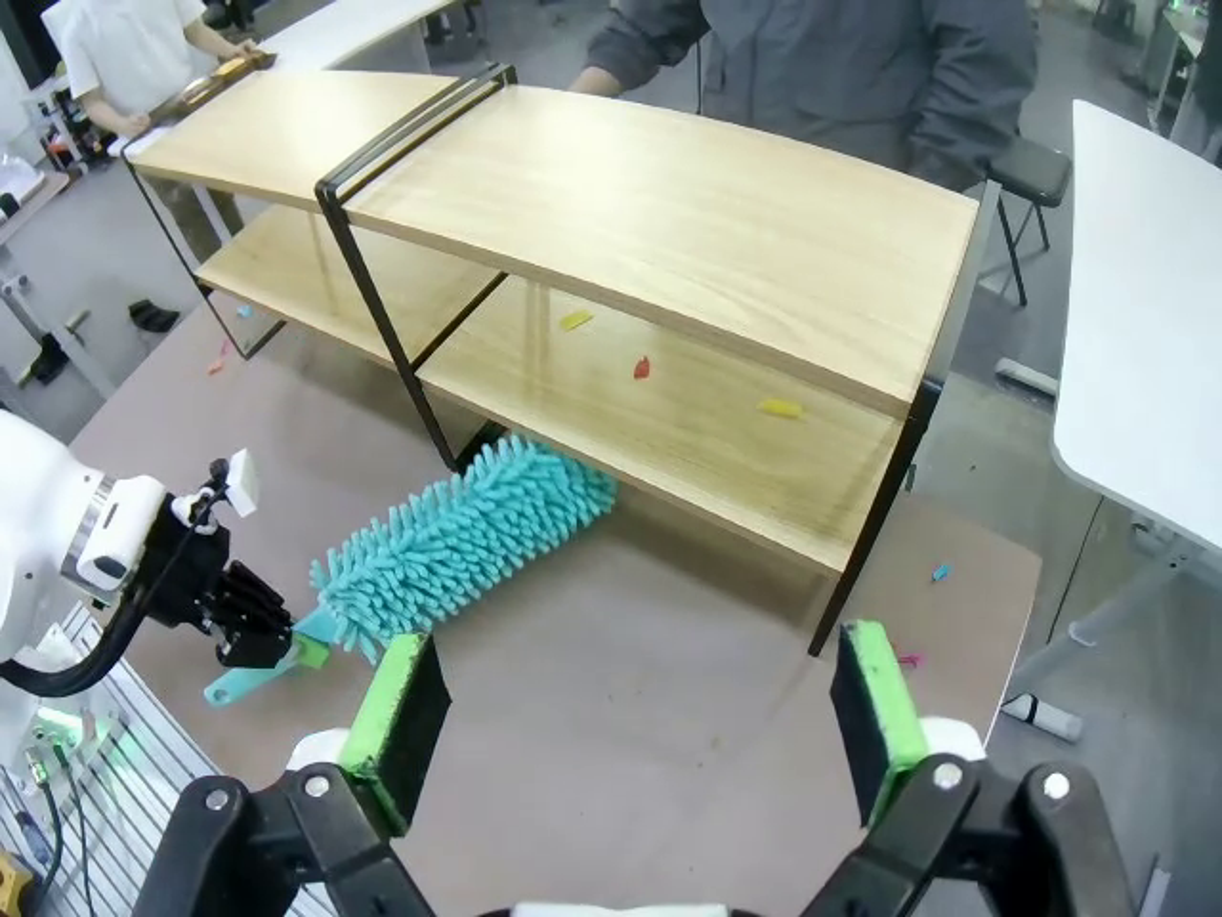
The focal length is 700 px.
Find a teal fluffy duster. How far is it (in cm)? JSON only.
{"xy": [405, 574], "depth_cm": 50.6}
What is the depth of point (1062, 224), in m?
1.99
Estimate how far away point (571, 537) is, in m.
0.61
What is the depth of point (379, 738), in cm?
10.3
